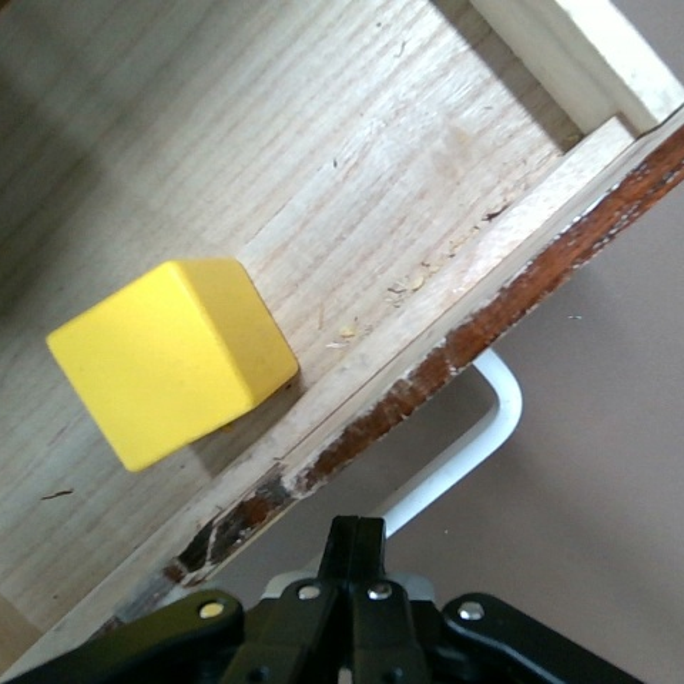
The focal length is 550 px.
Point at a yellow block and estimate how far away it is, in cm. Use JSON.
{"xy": [174, 359], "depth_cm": 16.2}
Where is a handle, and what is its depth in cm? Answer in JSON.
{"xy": [480, 435], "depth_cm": 21.8}
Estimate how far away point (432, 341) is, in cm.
13.8
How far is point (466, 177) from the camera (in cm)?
18.8
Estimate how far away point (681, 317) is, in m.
0.30
